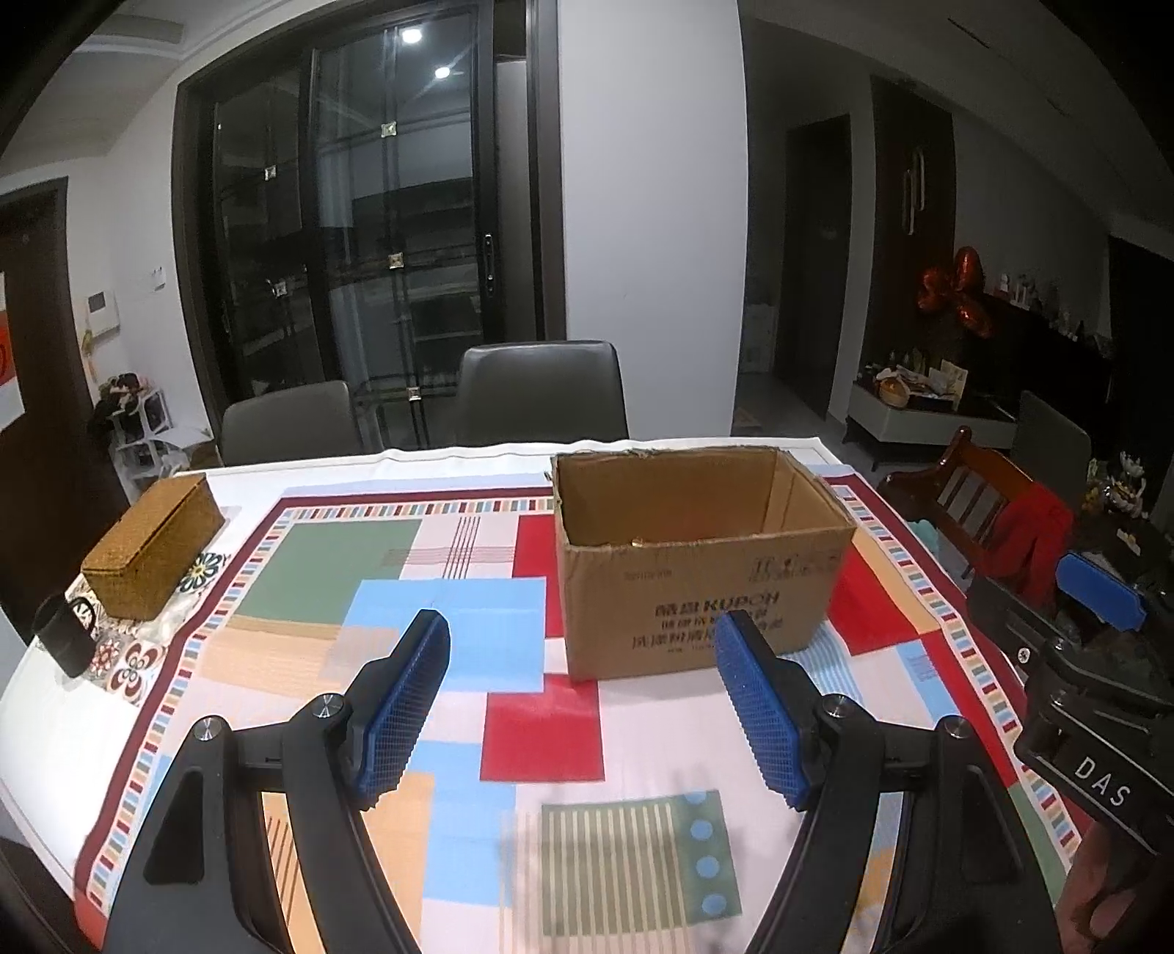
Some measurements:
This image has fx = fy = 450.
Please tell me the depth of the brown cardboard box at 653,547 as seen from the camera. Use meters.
0.29
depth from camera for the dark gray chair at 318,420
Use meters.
0.83
